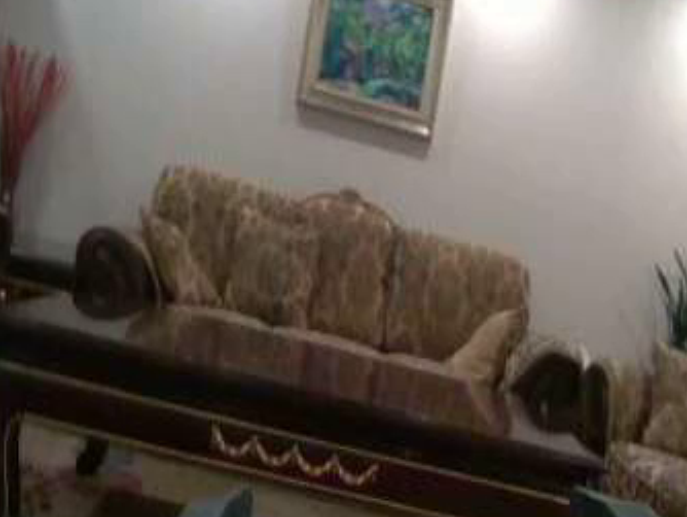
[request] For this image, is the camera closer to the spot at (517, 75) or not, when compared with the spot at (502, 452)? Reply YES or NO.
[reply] NO
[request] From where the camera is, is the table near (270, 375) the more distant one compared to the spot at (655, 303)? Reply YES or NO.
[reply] NO
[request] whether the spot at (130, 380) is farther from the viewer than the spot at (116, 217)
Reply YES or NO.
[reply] NO
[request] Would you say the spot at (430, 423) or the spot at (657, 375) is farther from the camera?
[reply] The spot at (657, 375)
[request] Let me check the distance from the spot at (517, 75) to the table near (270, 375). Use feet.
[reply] About 8.4 ft
